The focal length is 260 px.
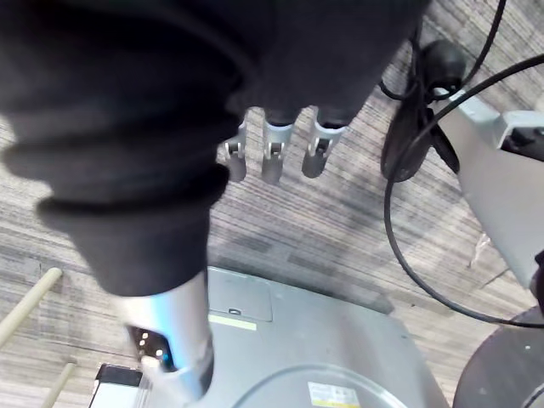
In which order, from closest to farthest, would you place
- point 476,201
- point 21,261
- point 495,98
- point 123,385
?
1. point 476,201
2. point 495,98
3. point 21,261
4. point 123,385

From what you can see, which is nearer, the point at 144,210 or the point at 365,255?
the point at 144,210

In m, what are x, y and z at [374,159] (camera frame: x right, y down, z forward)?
(0.191, -0.096, 0.448)

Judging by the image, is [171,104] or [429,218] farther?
[429,218]

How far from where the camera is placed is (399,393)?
1.659 ft

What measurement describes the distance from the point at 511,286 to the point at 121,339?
1063 millimetres

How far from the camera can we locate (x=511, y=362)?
339 millimetres

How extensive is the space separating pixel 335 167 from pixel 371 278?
30.7cm

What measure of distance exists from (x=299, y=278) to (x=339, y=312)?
0.14m

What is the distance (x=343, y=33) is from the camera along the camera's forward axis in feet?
0.20

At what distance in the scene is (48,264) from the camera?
51.0 centimetres

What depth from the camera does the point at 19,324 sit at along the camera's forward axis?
1.552 feet

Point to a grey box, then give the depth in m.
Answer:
[339, 348], 0.537 m

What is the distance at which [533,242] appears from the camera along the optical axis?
8.50 inches

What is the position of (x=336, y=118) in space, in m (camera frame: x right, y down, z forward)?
(0.031, -0.042, 0.112)

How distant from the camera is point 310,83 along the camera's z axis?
76 mm

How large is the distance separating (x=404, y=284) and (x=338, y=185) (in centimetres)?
34.5

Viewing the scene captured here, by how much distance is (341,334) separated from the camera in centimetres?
57.2
